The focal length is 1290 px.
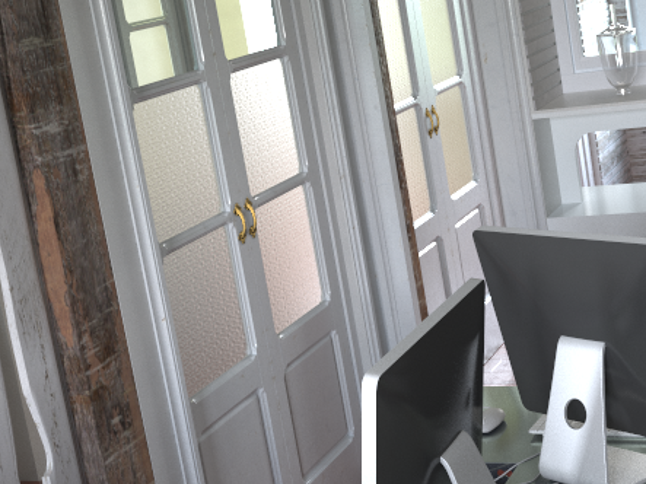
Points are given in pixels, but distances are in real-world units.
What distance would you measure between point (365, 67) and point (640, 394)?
2.09 meters

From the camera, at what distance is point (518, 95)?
159 inches

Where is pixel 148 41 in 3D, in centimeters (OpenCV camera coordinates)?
(-46, -53, 341)

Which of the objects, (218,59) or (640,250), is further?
(218,59)

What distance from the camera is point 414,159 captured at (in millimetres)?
4981

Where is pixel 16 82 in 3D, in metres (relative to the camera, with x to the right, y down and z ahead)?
(-0.68, -0.36, 2.88)

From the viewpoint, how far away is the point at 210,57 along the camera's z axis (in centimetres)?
366

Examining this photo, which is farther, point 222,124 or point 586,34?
point 586,34

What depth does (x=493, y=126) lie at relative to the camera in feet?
13.5

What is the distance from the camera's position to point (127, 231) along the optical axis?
3.19 metres

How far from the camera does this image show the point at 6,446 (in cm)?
284

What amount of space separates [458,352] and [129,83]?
1545 mm

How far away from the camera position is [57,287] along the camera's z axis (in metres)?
2.98

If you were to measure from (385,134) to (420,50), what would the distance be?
867 millimetres

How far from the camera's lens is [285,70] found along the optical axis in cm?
408

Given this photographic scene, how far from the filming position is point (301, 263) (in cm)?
411

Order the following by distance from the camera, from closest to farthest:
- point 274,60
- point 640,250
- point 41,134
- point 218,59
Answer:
point 640,250, point 41,134, point 218,59, point 274,60

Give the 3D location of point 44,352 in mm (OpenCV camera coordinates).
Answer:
(-629, 247, 2961)

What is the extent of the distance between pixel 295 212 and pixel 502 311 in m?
1.55

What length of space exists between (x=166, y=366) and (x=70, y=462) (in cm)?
38

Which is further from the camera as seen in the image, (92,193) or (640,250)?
(92,193)

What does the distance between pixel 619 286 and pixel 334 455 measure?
2.06m

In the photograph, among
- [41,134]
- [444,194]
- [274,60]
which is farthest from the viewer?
[444,194]
